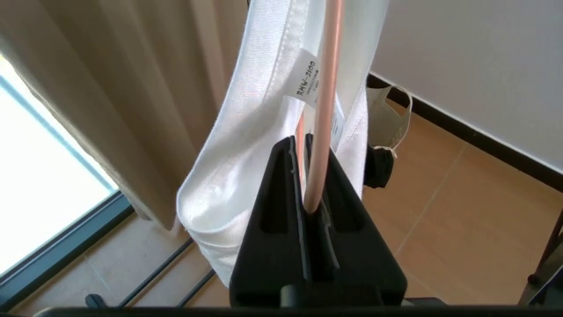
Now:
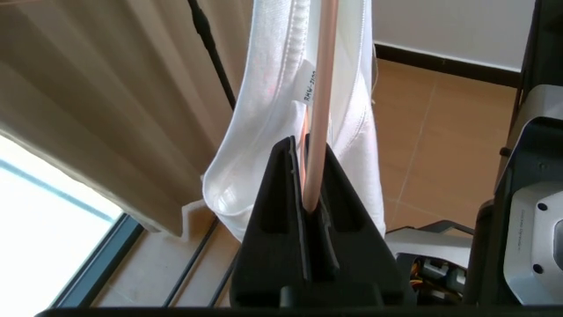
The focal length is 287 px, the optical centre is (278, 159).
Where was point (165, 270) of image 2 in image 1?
[144, 259]
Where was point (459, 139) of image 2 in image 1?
[470, 216]
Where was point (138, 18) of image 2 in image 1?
[196, 16]
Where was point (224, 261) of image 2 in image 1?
[204, 267]
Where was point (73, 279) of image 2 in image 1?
[53, 239]
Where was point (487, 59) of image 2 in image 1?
[520, 145]
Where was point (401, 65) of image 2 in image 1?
[432, 125]
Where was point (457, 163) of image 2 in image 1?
[462, 240]
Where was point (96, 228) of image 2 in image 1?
[91, 196]
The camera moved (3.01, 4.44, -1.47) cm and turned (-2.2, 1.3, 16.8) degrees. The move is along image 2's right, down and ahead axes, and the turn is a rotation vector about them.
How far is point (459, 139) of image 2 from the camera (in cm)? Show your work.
In image 1: (470, 216)
Lens distortion: small
Corrected for the turn = (470, 216) rotated by (2.2, -1.3, -16.8) degrees = (467, 148)
Disparity in y = 148 − 139 = 9 px, too small to triangulate
Depth by eye ≈ 136.3 cm
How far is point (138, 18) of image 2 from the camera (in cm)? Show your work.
In image 1: (196, 16)
Lens distortion: small
Corrected for the turn = (196, 16) rotated by (2.2, -1.3, -16.8) degrees = (147, 33)
Disparity in y = 33 − 18 = 15 px
Pixels from centre = 33 − 159 = -126 px
Depth = (focal length × move down − pixels from centre × move ahead) ÷ disparity = (287 × 4.44 − (-126) × (-1.47)) ÷ 15 = (1274.28 − 185.22) ÷ 15 = 1089.06 ÷ 15 = 72.6 cm
